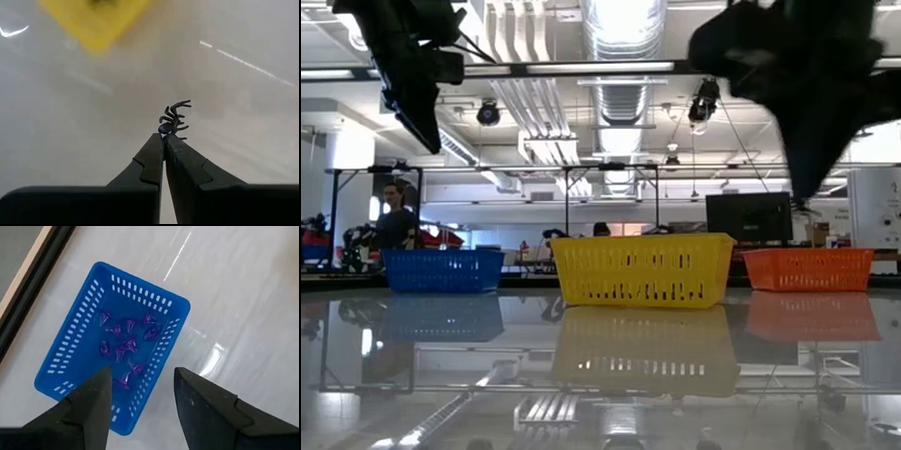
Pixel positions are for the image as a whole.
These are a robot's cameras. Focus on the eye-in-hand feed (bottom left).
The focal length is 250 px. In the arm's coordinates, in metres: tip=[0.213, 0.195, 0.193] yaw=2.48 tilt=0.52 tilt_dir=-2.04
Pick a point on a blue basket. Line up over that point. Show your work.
Blue basket: pixel (75, 357)
Going straight down, the gripper lands at: (147, 375)
Error right in the image: about -0.089 m
Error up in the image: about 0.023 m
Image right, in the arm's axes = (cos(yaw), sin(yaw)) = (cos(2.48), sin(2.48)) = (-0.789, 0.614)
Image up, in the arm's axes = (-sin(yaw), cos(yaw)) = (-0.614, -0.789)
Move = error right * image right + error up * image up = -0.089 * (-0.789, 0.614) + 0.023 * (-0.614, -0.789) = (0.056, -0.073) m
Target = tip + move = (0.213, 0.195) + (0.056, -0.073) = (0.269, 0.122) m
Distance to move = sqrt(0.056^2 + (-0.073)^2) = 0.092 m
Already lined up (within 0.02 m)? 0.092 >= 0.02, so no
